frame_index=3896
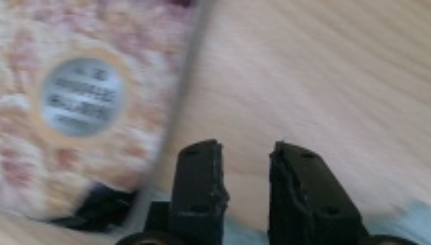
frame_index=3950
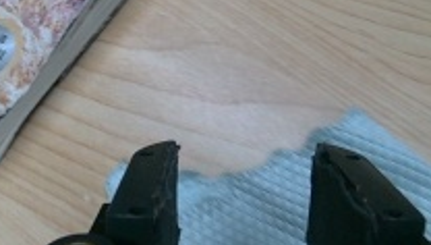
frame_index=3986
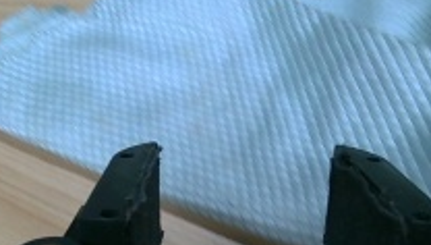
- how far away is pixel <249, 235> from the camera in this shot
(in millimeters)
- 126 mm.
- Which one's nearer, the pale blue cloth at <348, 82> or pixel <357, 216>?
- Pixel <357, 216>.
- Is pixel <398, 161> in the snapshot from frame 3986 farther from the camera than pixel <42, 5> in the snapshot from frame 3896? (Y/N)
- N.
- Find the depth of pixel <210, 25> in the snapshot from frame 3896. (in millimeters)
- 150 mm.
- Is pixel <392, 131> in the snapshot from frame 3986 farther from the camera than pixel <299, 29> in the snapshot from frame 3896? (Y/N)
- N.
